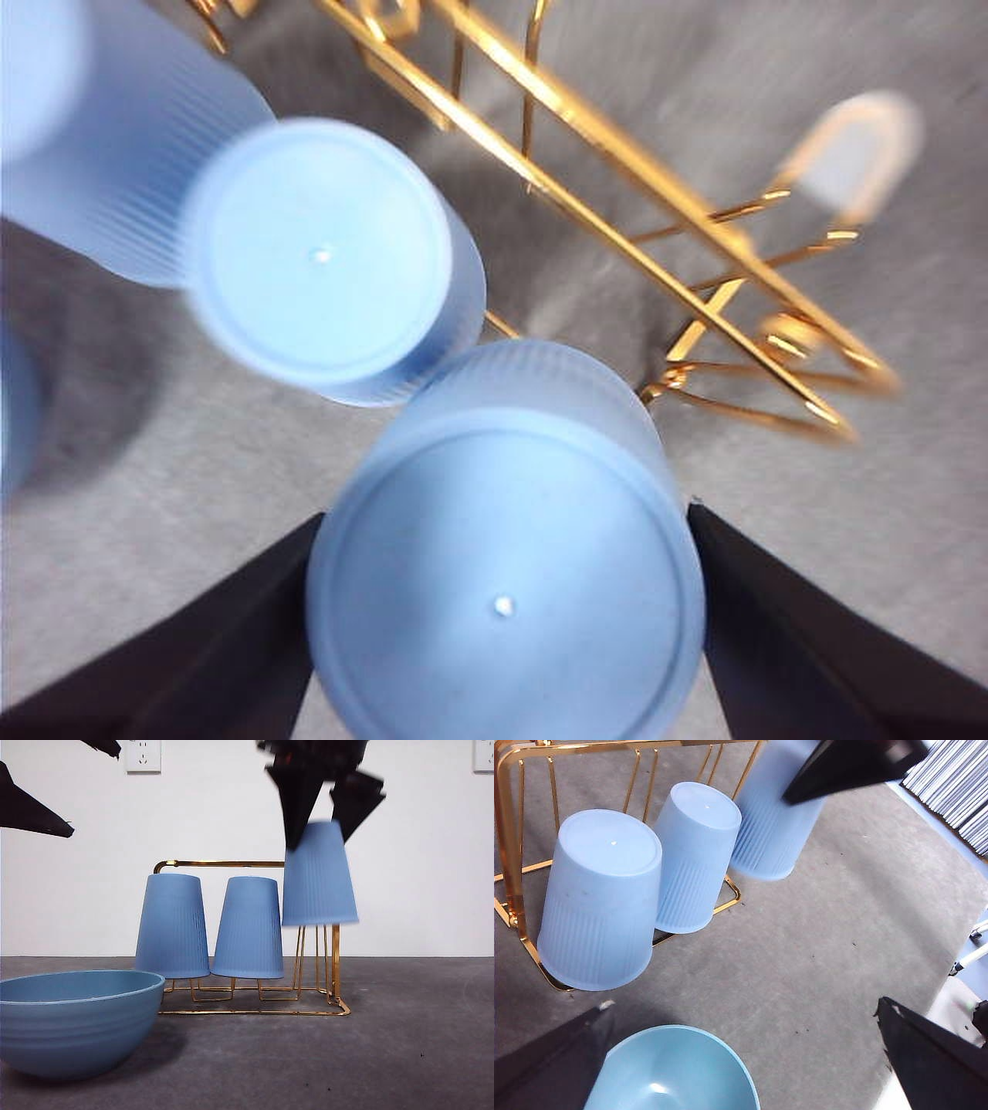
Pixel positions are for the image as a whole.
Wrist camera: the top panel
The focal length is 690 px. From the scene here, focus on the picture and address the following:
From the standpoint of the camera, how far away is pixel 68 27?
146 mm

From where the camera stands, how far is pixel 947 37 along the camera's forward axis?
26.6 cm

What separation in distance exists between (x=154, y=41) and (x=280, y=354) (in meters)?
0.09

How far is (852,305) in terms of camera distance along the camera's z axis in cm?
27.4

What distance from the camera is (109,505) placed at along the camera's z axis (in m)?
0.30

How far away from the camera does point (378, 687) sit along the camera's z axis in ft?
0.33

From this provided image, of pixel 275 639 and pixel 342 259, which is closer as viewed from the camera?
pixel 275 639

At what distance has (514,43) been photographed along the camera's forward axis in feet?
0.92

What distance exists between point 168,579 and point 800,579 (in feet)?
0.92

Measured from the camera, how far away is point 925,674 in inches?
2.84

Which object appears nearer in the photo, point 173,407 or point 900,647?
point 900,647

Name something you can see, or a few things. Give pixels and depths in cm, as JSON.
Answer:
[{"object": "cup", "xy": [501, 463], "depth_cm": 10.0}]

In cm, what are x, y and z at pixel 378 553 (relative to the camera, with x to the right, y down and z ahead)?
(-1.9, 2.7, 10.1)

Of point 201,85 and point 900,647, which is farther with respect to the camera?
point 201,85

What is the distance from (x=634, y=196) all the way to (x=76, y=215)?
199 mm

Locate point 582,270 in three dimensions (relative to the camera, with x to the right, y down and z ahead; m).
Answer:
(0.032, -0.041, 0.291)

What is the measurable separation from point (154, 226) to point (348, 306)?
0.255 feet

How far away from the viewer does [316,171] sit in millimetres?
149
